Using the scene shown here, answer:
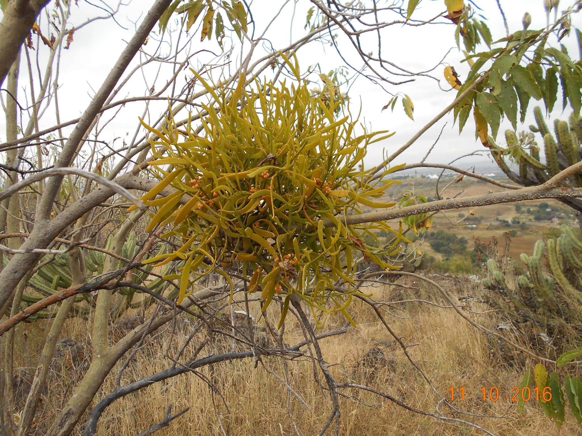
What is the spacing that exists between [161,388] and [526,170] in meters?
5.62

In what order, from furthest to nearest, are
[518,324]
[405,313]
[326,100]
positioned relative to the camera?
[405,313], [518,324], [326,100]

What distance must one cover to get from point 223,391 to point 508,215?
1629cm

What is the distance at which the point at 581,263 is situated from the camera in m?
4.02

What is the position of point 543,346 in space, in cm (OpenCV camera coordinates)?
(270, 137, 355)

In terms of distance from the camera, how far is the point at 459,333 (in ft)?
12.2

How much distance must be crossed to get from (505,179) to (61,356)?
5338mm

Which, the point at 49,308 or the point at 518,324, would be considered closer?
the point at 49,308

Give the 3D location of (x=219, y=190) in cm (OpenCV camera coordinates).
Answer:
(-13, -5, 61)

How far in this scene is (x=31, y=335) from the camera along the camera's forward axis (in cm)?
307

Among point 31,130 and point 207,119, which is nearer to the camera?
point 207,119

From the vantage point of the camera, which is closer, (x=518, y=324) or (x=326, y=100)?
(x=326, y=100)

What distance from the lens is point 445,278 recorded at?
21.6 feet

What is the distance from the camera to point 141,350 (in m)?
3.07

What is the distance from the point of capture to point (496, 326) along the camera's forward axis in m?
3.52

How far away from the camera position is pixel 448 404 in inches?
35.2

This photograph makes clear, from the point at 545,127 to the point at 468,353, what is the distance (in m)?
3.66

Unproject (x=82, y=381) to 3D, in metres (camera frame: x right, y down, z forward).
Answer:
(-0.67, 0.53, 1.07)

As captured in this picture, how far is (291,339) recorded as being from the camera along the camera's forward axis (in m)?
3.41

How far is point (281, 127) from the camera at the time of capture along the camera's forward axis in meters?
0.66

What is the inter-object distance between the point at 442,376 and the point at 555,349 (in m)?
1.42

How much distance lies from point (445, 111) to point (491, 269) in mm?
4175

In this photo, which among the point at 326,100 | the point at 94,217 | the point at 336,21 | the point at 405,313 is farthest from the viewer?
the point at 405,313
